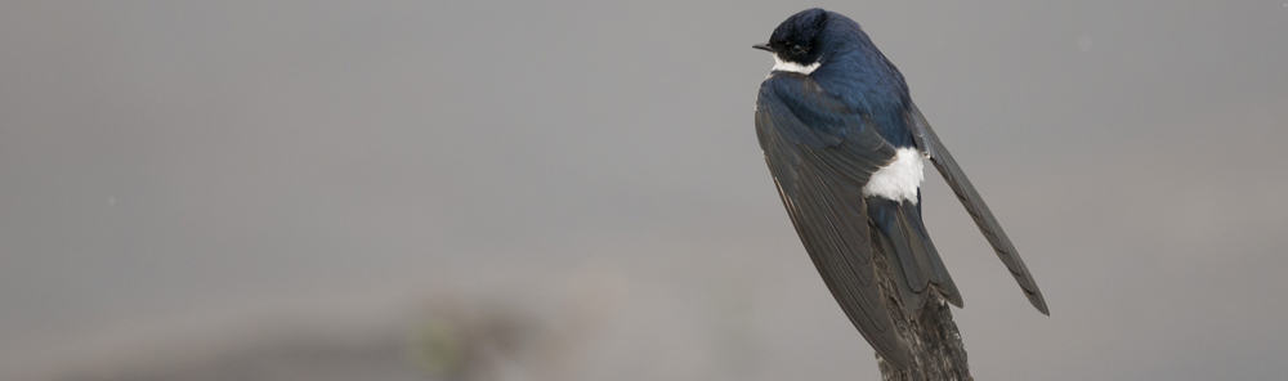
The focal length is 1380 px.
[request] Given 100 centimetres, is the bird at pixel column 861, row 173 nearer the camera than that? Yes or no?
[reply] yes
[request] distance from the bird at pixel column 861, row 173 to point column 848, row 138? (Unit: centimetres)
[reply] approx. 1.5 centimetres
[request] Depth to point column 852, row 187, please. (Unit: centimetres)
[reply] approx. 45.2 centimetres
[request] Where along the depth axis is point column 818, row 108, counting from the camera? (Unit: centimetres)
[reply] approx. 47.2 centimetres
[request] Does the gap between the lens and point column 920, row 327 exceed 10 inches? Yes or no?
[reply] yes
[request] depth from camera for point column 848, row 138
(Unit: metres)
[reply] approx. 0.464 metres
